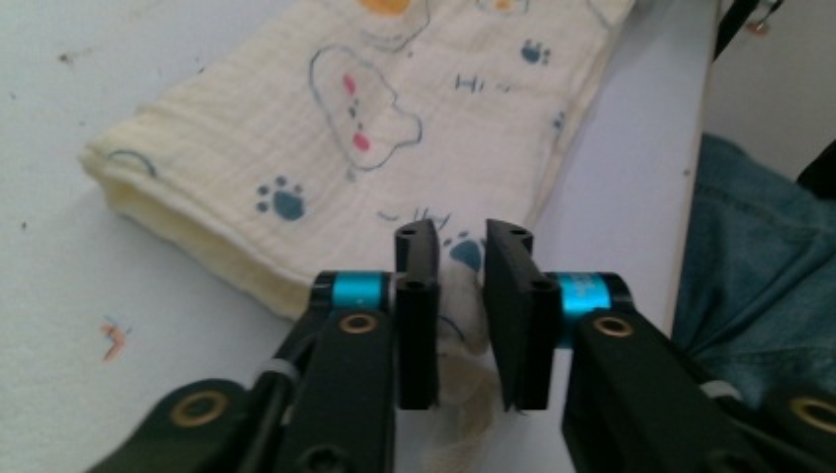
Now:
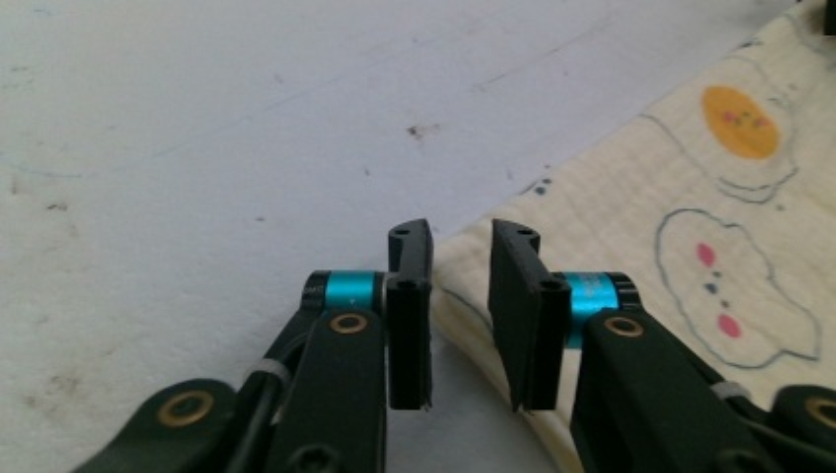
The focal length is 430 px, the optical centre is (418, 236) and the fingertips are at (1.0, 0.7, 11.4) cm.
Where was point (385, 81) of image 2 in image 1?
[36, 25]
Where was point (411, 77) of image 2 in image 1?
[63, 17]
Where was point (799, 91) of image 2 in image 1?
out of view
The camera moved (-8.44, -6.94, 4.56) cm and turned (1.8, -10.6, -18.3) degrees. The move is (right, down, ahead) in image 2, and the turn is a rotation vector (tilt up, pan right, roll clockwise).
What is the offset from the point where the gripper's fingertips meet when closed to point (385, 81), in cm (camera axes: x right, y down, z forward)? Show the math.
In image 1: (36, 25)
Lens distortion: small
Corrected for the turn = (36, 25) rotated by (-1.8, 10.6, 18.3) degrees = (231, -19)
Shift in x = 231 - 385 = -154 px
Pixels from centre = 231 - 418 = -187 px
Depth = (focal length × move right - pixels from centre × move ahead) / shift = (430 × (-8.44) - (-187) × 4.56) / (-154) = (-3629.2 - (-852.72)) / (-154) = -2776.48 / (-154) = 18.0 cm
Right of the camera = (x - centre x) × depth / focal length = (385 - 418) × 18.0 / 430 = -1.4 cm
Down from the camera = (y - centre y) × depth / focal length = (81 - 236) × 18.0 / 430 = -6.5 cm
From the fingertips = (right, down, depth) - fingertips = (-1.4, -6.5, 18.0) - (1.0, 0.7, 11.4) = (-2.4, -7.2, 6.6) cm
Is that point where the fingertips would close? no
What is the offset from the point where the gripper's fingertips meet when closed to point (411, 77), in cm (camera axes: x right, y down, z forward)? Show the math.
In image 1: (63, 17)
Lens distortion: small
Corrected for the turn = (63, 17) rotated by (-1.8, 10.6, 18.3) degrees = (254, -21)
Shift in x = 254 - 411 = -157 px
Pixels from centre = 254 - 418 = -164 px
Depth = (focal length × move right - pixels from centre × move ahead) / shift = (430 × (-8.44) - (-164) × 4.56) / (-157) = (-3629.2 - (-747.84)) / (-157) = -2881.36 / (-157) = 18.4 cm
Right of the camera = (x - centre x) × depth / focal length = (411 - 418) × 18.4 / 430 = -0.3 cm
Down from the camera = (y - centre y) × depth / focal length = (77 - 236) × 18.4 / 430 = -6.8 cm
From the fingertips = (right, down, depth) - fingertips = (-0.3, -6.8, 18.4) - (1.0, 0.7, 11.4) = (-1.3, -7.5, 7.0) cm
Is that point where the fingertips would close? no
